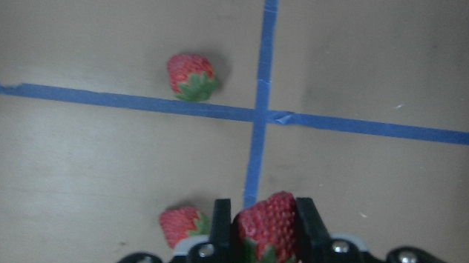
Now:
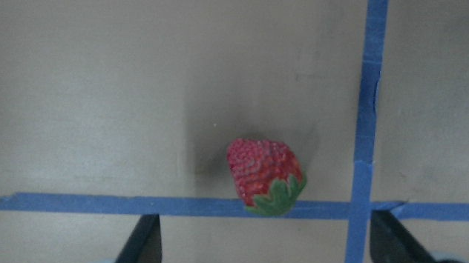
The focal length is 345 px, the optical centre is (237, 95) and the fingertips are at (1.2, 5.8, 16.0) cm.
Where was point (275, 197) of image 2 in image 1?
[192, 83]
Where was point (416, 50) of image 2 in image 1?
[300, 4]
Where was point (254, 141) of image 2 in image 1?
[184, 54]
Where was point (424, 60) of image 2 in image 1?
[305, 11]
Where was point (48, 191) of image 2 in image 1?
[44, 84]
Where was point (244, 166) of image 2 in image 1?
[174, 66]
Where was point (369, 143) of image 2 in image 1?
[268, 67]
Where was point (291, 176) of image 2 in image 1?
[203, 72]
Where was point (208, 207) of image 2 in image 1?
[154, 104]
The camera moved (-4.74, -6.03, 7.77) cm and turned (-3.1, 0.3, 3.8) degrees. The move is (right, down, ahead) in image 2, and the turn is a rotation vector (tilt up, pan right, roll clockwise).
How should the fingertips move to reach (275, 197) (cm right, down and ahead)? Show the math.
In image 1: (192, 83)
Lens distortion: small
Without the rotation = (192, 83) rotated by (3.1, -0.3, -3.8) degrees = (189, 67)
Disparity in y = 67 - 197 = -130 px
Pixels from centre = 67 - 95 = -28 px
Depth = (focal length * move down - pixels from centre * move ahead) / disparity = (345 * (-6.03) - (-28) * 7.77) / (-130) = (-2080.35 - (-217.56)) / (-130) = -1862.79 / (-130) = 14.3 cm
Right of the camera = (x - centre x) * depth / focal length = (275 - 237) * 14.3 / 345 = 1.6 cm
Down from the camera = (y - centre y) * depth / focal length = (197 - 95) * 14.3 / 345 = 4.2 cm
Offset = (right, down, depth) - fingertips = (1.6, 4.2, 14.3) - (1.2, 5.8, 16.0) = (0.4, -1.6, -1.7) cm
Would closing now pinch that exact spot? maybe
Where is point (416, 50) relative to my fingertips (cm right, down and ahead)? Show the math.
In image 1: (300, 4)
Lens distortion: small
Without the rotation = (300, 4) rotated by (3.1, -0.3, -3.8) degrees = (292, -20)
Disparity in x = 292 - 416 = -124 px
Pixels from centre = 292 - 237 = 55 px
Depth = (focal length * move right - pixels from centre * move ahead) / disparity = (345 * (-4.74) - 55 * 7.77) / (-124) = (-1635.3 - 427.35) / (-124) = -2062.65 / (-124) = 16.6 cm
Right of the camera = (x - centre x) * depth / focal length = (416 - 237) * 16.6 / 345 = 8.6 cm
Down from the camera = (y - centre y) * depth / focal length = (50 - 95) * 16.6 / 345 = -2.2 cm
Offset = (right, down, depth) - fingertips = (8.6, -2.2, 16.6) - (1.2, 5.8, 16.0) = (7.4, -8.0, 0.6) cm
Would closing now pinch that exact spot? no
